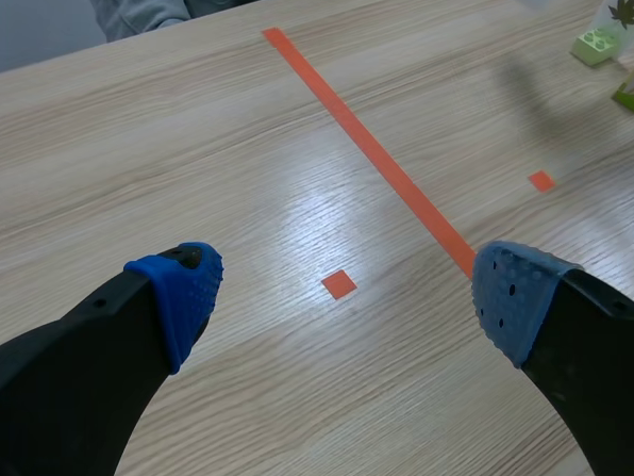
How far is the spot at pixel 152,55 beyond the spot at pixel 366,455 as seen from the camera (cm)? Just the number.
19.8
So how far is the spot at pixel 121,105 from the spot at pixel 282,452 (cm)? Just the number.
35.4
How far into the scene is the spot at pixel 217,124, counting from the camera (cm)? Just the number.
40.4
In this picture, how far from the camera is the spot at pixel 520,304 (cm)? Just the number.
10.0
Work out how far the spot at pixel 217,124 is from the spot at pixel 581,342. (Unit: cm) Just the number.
37.6
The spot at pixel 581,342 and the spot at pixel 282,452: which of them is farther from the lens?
spot at pixel 282,452
